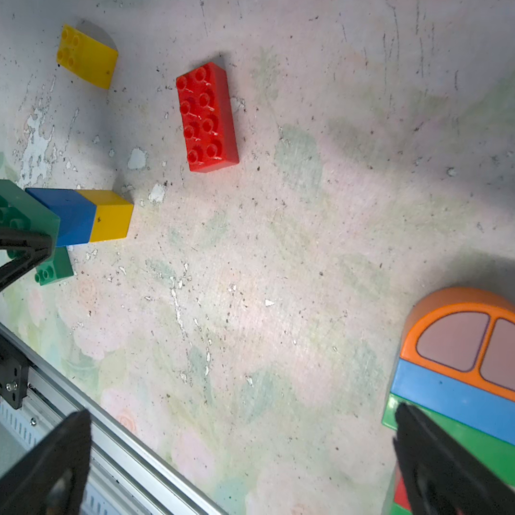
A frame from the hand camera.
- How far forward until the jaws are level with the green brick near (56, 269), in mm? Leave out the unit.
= 219
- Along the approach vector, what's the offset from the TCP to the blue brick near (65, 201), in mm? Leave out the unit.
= 166
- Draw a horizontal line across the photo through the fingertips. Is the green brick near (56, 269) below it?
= nope
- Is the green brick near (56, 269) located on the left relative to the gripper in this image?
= yep
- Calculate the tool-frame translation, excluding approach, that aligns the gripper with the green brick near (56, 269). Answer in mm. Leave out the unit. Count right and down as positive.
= [-185, 89]
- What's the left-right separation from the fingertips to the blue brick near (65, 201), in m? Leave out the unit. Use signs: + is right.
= -0.129
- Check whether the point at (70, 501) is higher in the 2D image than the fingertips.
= nope
